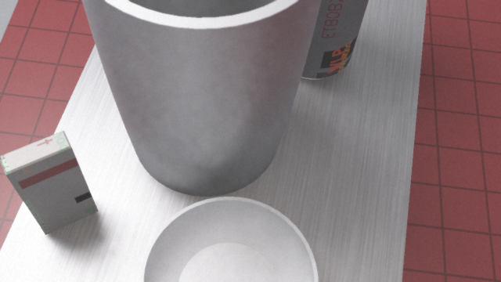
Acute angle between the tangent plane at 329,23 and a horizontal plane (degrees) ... 90
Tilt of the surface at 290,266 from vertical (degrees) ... 43
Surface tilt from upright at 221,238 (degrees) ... 52
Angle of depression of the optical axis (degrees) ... 59
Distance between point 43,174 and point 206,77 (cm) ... 10
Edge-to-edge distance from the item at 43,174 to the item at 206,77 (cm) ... 3
